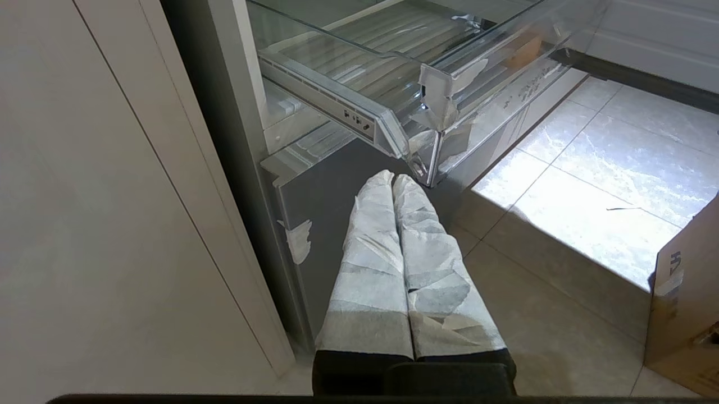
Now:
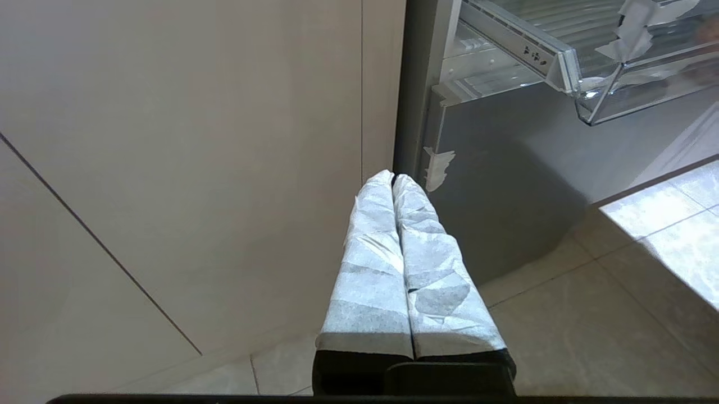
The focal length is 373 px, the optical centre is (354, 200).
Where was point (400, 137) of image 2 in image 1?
[249, 212]
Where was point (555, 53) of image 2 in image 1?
[373, 118]
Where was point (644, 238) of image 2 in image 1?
[512, 206]
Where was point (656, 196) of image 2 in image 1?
[511, 163]
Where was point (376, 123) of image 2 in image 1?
[211, 215]
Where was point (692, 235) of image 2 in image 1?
[546, 191]
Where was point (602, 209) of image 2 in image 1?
[474, 189]
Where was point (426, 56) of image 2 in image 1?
[242, 134]
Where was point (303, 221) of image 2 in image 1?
[164, 340]
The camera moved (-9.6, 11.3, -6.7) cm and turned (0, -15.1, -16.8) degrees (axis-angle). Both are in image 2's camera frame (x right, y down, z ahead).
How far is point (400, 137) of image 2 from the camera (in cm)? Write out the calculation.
Match in image 1: (249, 212)
Lens distortion: small
With the camera's turn undone = (249, 212) rotated by (0, 15.1, 16.8) degrees = (350, 196)
Shift in y = 196 - 137 = 59 px
Pixels from centre = 196 - 200 = -4 px
Depth = (focal length · move down - pixels from centre · move ahead) / shift = (373 · 11.3 - (-4) · (-6.7)) / 59 = (4214.9 - 26.8) / 59 = 4188.1 / 59 = 71.0 cm
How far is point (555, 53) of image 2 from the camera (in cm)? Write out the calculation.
Match in image 1: (373, 118)
Lens distortion: small
With the camera's turn undone = (373, 118) rotated by (0, 15.1, 16.8) degrees = (499, 138)
Shift in y = 138 - 53 = 85 px
Pixels from centre = 138 - 200 = -62 px
Depth = (focal length · move down - pixels from centre · move ahead) / shift = (373 · 11.3 - (-62) · (-6.7)) / 85 = (4214.9 - 415.4) / 85 = 3799.5 / 85 = 44.7 cm
